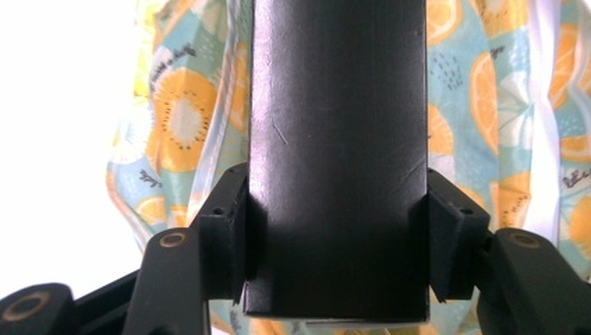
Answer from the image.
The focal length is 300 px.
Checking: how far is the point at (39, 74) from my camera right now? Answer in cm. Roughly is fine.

24 cm

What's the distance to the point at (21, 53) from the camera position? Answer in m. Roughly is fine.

0.25 m

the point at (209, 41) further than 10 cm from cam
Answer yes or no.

yes

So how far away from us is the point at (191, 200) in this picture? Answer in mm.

129 mm

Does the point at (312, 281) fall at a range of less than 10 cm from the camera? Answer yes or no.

yes

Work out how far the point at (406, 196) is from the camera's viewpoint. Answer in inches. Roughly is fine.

3 in

